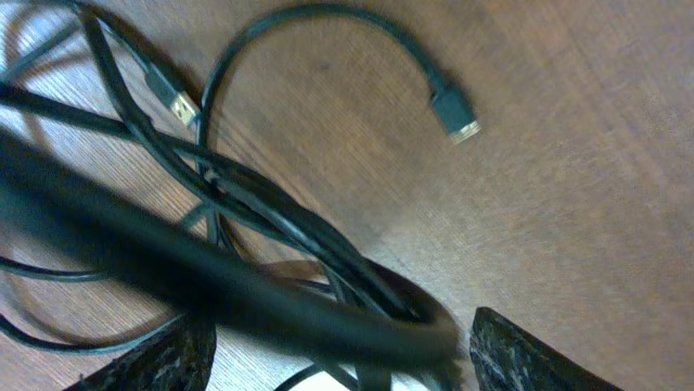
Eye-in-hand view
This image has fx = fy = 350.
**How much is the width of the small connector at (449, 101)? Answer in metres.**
0.016 metres

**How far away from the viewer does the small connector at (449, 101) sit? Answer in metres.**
0.173 metres

